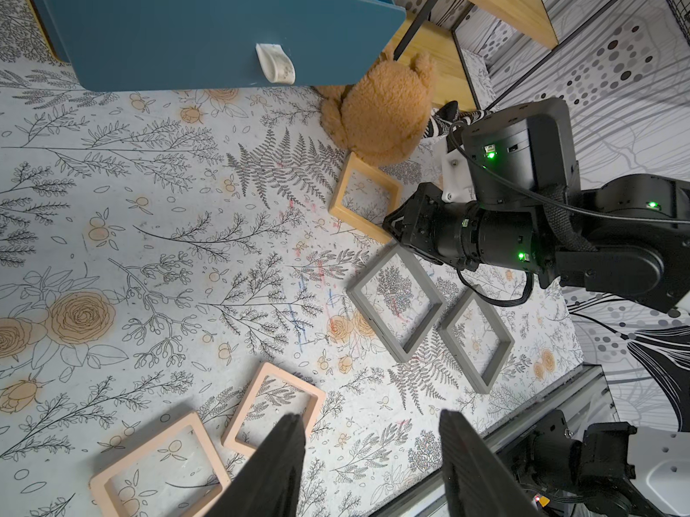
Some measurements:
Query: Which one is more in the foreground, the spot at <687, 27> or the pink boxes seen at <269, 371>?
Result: The pink boxes seen at <269, 371>
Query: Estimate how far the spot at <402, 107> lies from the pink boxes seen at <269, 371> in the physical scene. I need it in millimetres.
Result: Roughly 315 mm
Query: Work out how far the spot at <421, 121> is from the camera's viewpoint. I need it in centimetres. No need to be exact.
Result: Roughly 36 cm
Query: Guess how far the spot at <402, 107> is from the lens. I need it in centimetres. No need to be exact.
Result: Roughly 35 cm
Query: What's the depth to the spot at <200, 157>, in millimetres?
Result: Roughly 321 mm
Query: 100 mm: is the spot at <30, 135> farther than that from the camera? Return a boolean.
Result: True
